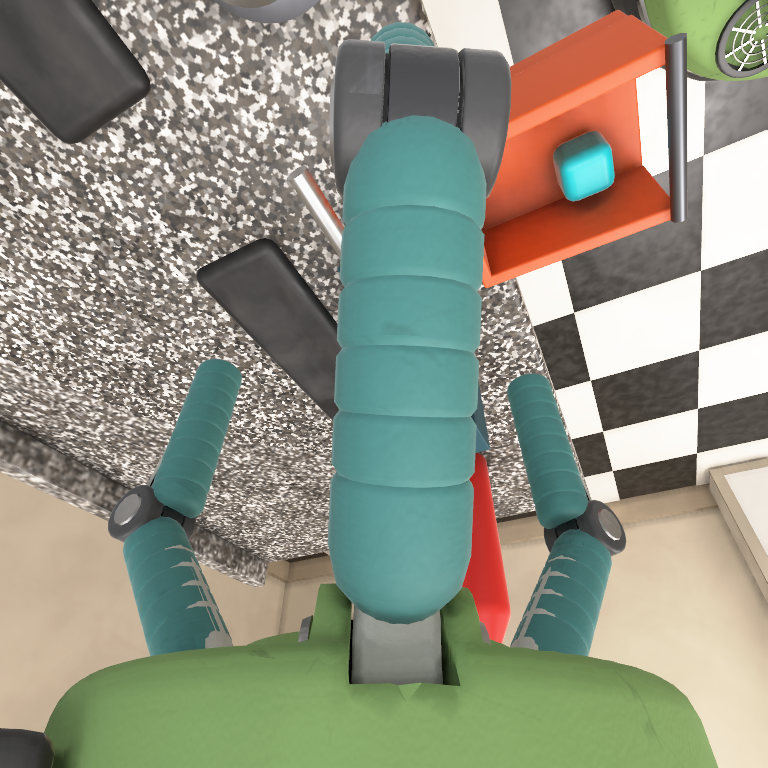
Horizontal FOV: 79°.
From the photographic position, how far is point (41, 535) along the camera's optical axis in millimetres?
2032

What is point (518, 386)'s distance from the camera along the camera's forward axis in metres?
0.146

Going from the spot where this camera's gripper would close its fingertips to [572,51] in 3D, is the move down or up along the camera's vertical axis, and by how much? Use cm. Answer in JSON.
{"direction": "up", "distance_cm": 17.9}

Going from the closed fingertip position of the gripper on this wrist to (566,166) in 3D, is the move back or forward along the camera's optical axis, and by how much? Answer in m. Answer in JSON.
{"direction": "forward", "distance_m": 0.181}

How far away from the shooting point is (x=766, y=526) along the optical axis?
213.0 centimetres

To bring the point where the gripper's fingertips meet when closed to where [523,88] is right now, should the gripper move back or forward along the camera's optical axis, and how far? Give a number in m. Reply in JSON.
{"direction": "forward", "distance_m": 0.149}

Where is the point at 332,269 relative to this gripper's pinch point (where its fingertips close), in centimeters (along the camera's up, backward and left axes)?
(8.2, -28.8, 4.6)

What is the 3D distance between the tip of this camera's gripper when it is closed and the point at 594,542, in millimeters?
81

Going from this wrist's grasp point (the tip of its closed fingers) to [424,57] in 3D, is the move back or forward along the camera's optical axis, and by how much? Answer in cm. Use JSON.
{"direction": "back", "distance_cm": 8.8}

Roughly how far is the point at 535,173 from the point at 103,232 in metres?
0.356

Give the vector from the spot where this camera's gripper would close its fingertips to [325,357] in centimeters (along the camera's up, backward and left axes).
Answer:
(0.7, -36.0, 6.2)

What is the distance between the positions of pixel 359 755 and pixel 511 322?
18.08 inches

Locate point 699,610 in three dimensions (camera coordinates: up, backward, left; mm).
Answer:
(-1098, -2232, -1530)

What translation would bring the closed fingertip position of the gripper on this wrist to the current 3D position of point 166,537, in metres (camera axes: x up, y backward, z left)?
(-0.057, 0.023, 0.050)

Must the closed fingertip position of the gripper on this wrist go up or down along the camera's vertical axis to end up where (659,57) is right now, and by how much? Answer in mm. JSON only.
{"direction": "up", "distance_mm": 147}

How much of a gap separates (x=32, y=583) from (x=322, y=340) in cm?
223.6

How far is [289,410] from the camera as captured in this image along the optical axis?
57.5cm

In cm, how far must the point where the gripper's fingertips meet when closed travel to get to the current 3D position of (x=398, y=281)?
9.1

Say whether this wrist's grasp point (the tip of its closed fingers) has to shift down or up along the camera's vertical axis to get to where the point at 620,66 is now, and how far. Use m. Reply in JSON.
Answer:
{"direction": "up", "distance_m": 0.145}

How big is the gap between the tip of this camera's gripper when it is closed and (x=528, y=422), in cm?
5.5
